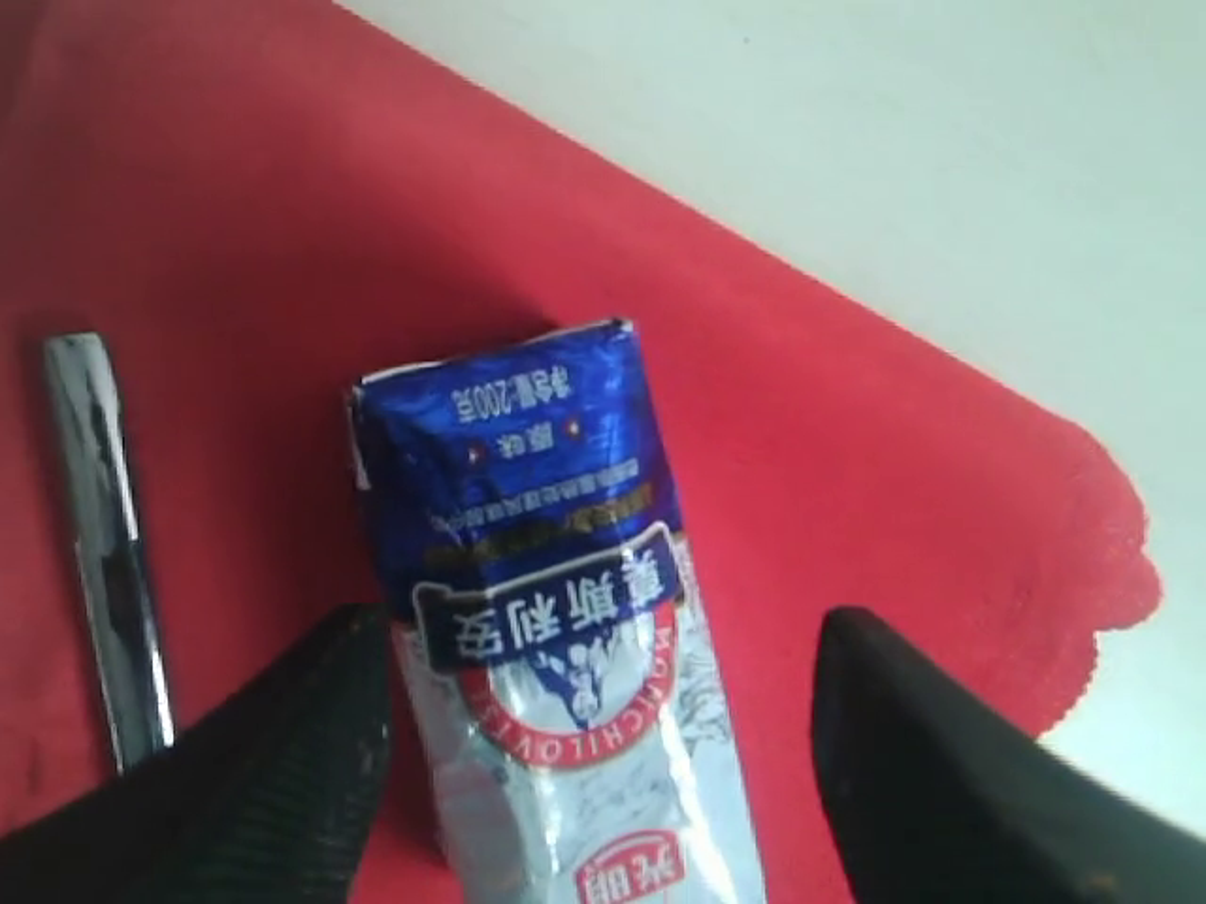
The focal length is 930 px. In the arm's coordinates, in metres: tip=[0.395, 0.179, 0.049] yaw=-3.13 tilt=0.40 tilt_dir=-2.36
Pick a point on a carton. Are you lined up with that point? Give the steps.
Carton: at (549, 567)
Where the gripper would land: (555, 618)
Gap right in the picture ≈ -0.001 m
Gap up in the picture ≈ 0.007 m
Picture right, in the arm's axes = (cos(yaw), sin(yaw)) = (cos(-3.13), sin(-3.13)) = (-1.000, -0.012)
Picture up, in the arm's axes = (-sin(yaw), cos(yaw)) = (0.012, -1.000)
Move = gap right · picture right + gap up · picture up = -0.001 · (-1.000, -0.012) + 0.007 · (0.012, -1.000) = (0.001, -0.007) m
Goal = tip + move = (0.395, 0.179) + (0.001, -0.007) = (0.396, 0.172) m
Distance to move = √(0.001² + (-0.007)²) = 0.007 m
Lined up (within 0.02 m)? 0.007 < 0.02, so yes
